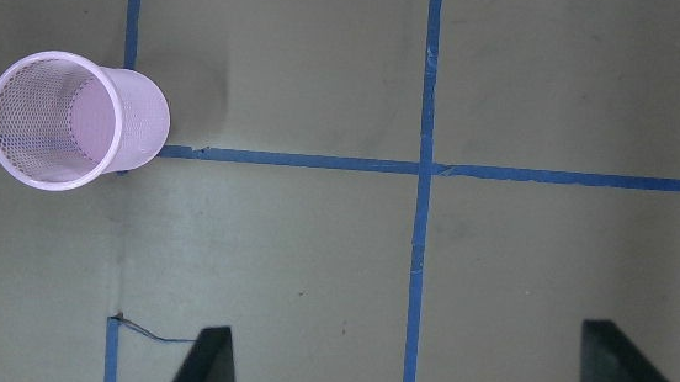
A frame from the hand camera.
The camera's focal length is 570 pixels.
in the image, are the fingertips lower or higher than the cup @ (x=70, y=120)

The fingertips are lower in the image.

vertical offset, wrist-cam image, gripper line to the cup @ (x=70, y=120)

Offset is 1.2 in up.

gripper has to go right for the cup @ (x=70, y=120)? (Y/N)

N

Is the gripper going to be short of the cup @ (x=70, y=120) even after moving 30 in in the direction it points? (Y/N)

N

